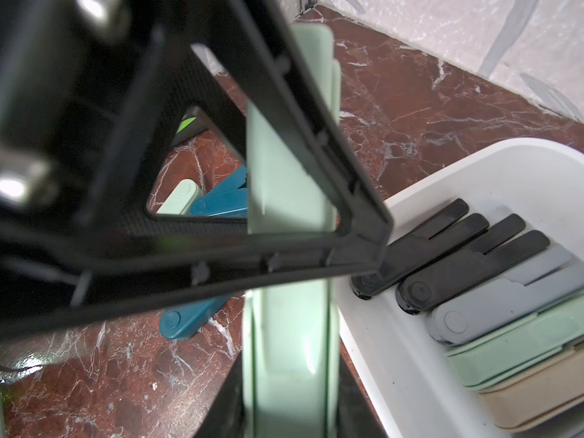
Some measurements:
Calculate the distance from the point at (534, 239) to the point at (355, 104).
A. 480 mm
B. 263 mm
B
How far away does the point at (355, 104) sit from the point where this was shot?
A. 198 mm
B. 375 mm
B
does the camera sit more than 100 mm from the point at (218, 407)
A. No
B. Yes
A
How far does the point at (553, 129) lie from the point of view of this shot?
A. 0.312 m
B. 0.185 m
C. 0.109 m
A
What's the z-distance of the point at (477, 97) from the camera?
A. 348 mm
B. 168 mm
A
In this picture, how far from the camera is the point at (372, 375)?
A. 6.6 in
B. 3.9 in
A
